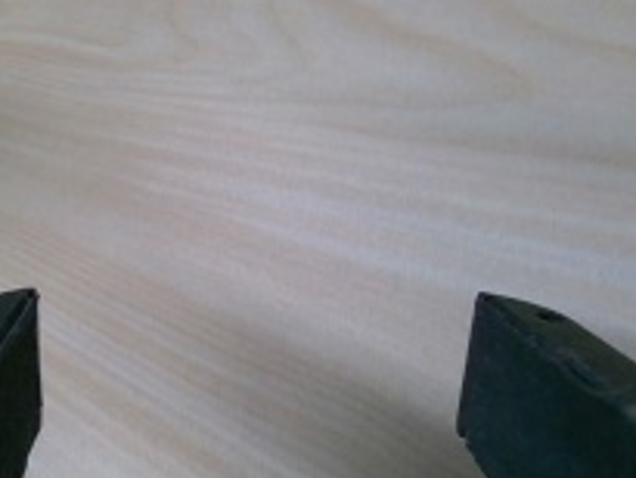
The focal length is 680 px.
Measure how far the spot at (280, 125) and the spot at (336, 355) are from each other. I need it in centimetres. roughly 6.6 cm
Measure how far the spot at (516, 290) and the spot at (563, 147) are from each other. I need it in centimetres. roughly 3.3 cm
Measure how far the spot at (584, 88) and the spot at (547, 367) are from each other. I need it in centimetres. roughly 9.8 cm
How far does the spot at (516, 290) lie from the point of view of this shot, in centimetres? Roughly 14.1 cm from the viewpoint.
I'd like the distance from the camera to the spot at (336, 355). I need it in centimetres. Its depth is about 14.5 cm.
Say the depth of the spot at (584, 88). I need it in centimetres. Estimated at 15.7 cm.
